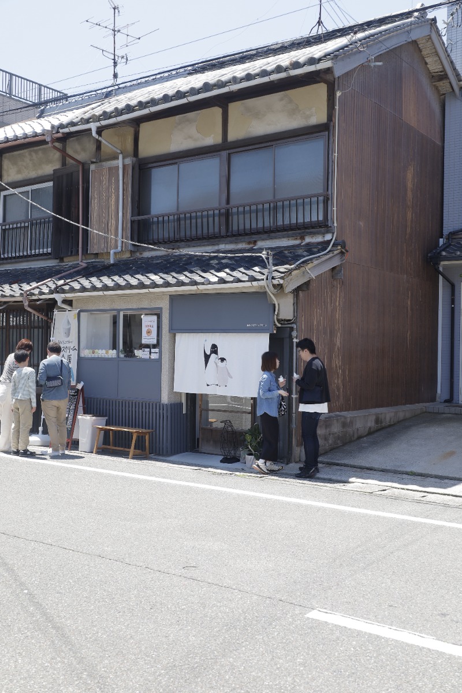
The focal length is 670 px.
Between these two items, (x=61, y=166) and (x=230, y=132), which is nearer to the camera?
(x=230, y=132)

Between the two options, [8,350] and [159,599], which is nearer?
[159,599]

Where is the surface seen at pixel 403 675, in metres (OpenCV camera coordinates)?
(0.94, 1.79, 3.65)

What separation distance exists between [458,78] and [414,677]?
14720 millimetres

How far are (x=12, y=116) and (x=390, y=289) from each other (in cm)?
1666

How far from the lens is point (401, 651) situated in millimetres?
3939

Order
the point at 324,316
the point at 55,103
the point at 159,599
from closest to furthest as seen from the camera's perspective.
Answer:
the point at 159,599, the point at 324,316, the point at 55,103

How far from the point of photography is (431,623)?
4.34m

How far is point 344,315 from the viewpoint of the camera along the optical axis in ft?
38.9

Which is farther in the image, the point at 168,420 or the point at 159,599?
the point at 168,420

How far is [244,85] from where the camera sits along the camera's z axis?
11.2 meters

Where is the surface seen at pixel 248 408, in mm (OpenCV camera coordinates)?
(290, 1056, 11461)

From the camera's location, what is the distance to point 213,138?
13.0m

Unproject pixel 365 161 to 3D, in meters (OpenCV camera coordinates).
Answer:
(2.51, -3.43, 12.52)

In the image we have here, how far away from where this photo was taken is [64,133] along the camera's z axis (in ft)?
45.6

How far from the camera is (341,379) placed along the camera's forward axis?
1179 centimetres

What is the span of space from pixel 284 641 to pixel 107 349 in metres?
9.34

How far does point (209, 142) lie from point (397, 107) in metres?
3.97

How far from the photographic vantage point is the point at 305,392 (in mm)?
9773

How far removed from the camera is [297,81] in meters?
11.6

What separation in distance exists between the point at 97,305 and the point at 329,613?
927cm

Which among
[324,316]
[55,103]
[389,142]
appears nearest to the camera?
[324,316]

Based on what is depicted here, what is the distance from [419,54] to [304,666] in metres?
14.0
